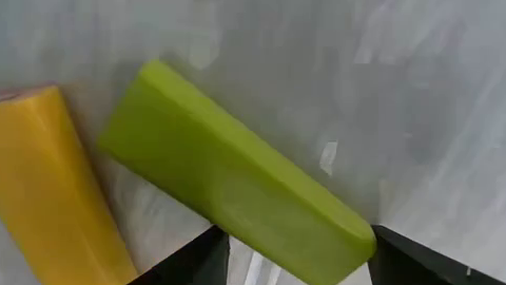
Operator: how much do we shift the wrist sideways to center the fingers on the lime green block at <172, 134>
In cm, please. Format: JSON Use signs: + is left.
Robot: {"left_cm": 3.2}
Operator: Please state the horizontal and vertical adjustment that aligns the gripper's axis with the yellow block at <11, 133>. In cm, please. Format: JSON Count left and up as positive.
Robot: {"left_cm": 7.2, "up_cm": 3.9}
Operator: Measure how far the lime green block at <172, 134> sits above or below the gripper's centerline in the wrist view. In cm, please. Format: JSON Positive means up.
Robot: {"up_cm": 3.8}
